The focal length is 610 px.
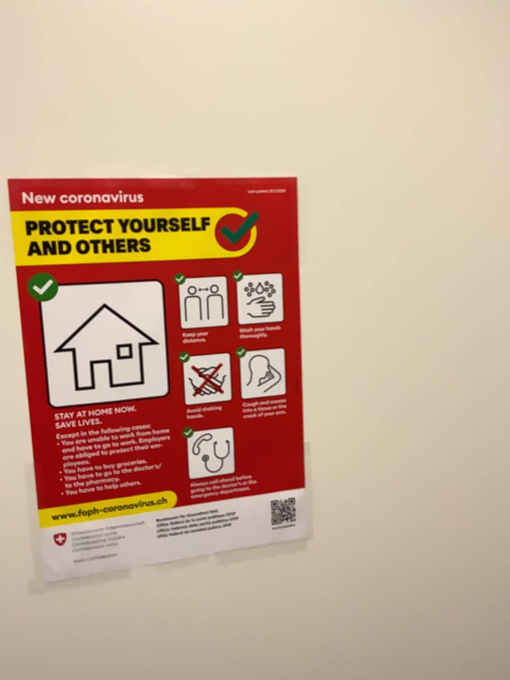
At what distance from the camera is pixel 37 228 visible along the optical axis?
600 millimetres

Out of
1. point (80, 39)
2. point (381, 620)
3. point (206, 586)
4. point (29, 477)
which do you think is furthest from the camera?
point (381, 620)

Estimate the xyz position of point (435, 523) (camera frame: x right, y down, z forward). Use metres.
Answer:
(0.23, 0.23, 0.78)

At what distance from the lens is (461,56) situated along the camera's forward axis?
0.69 meters

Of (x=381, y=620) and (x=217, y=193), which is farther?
(x=381, y=620)

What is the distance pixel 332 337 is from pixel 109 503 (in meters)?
0.31

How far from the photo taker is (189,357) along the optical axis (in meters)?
0.66

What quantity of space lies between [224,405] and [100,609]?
0.26m

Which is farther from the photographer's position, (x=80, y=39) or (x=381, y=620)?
(x=381, y=620)

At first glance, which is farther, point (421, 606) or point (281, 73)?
point (421, 606)

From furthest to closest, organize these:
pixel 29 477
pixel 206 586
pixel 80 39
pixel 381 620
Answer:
pixel 381 620 → pixel 206 586 → pixel 29 477 → pixel 80 39

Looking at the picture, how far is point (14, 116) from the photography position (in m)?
0.58

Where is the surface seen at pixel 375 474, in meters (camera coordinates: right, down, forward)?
(0.15, 0.16, 0.74)

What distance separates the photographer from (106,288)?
63cm

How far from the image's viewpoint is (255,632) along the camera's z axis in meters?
0.73

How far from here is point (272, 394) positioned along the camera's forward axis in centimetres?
69

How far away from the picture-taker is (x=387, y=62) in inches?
26.2

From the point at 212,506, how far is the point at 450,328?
354 mm

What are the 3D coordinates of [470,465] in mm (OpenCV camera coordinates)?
(274, 161, 777)

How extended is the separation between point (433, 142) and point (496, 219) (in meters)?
0.13

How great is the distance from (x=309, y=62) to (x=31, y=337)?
411 mm

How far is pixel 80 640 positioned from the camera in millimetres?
678

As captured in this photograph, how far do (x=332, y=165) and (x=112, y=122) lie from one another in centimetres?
24
